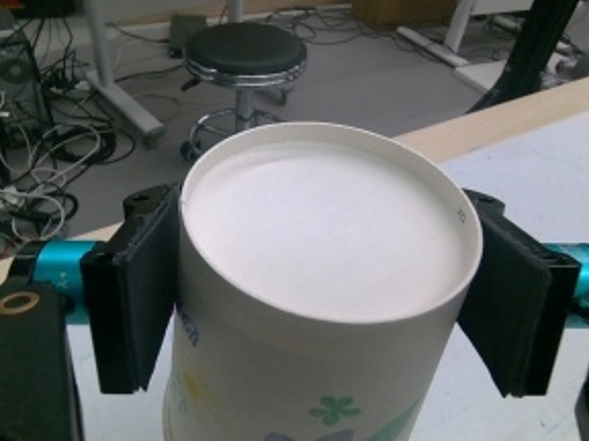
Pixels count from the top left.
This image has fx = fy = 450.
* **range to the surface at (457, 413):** 25 cm.
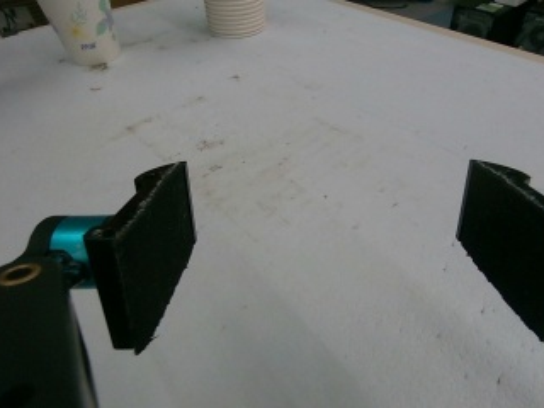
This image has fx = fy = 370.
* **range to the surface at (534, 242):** 8 cm.
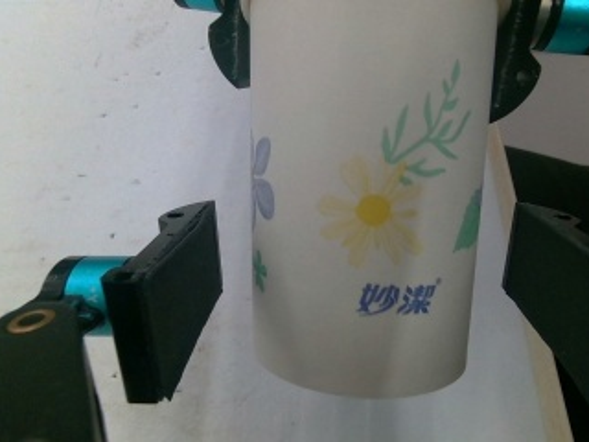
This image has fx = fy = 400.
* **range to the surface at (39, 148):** 24 cm.
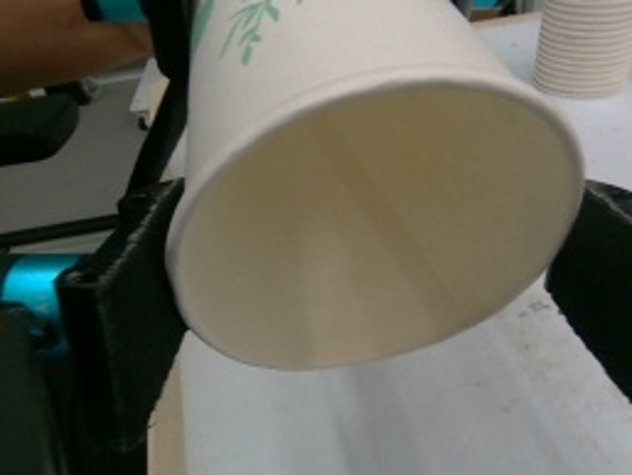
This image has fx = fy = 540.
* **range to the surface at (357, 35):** 7 cm.
